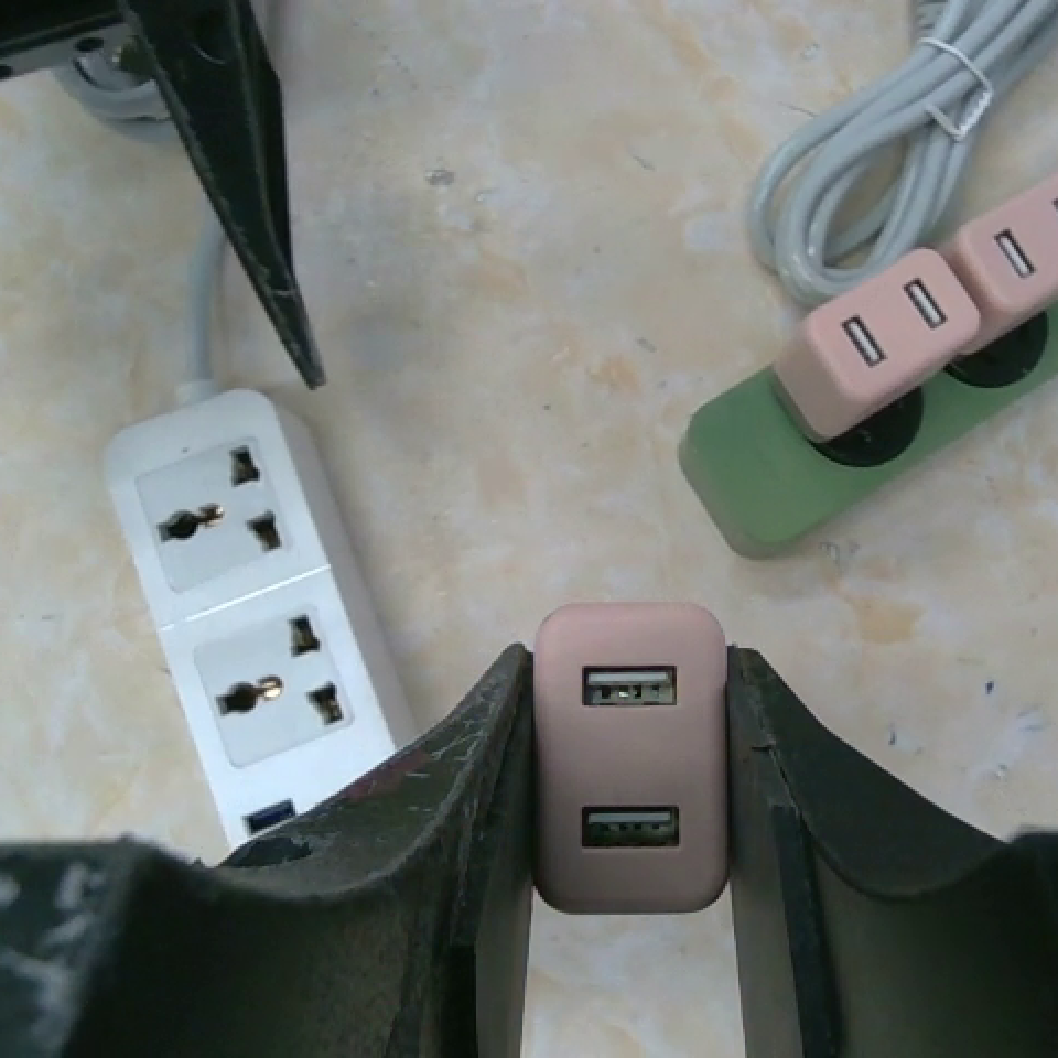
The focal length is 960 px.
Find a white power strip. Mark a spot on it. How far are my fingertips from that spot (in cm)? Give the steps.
Where the fingertips would meet: pixel (643, 667), depth ≈ 14.9 cm
White power strip: pixel (261, 611), depth ≈ 25.2 cm
Ahead = object depth - fingertip depth = 25.2 - 14.9 = 10.3 cm
Right of the fingertips ≈ -10.4 cm
Down from the fingertips ≈ 0.0 cm
Total distance = √(ahead² + right² + down²) = √(10.3² + (-10.4)² + 0.0²) = 14.6 cm
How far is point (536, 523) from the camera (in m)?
0.290
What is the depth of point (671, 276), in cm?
30.2
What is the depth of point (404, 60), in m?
0.306
